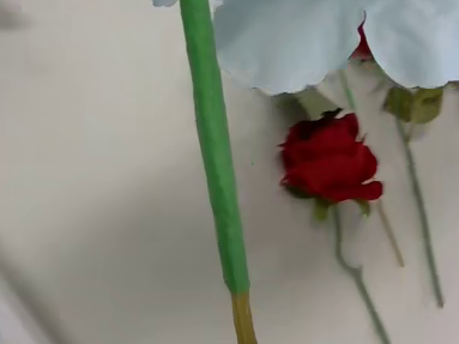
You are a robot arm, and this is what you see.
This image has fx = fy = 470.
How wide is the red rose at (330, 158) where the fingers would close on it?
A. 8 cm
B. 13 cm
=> A
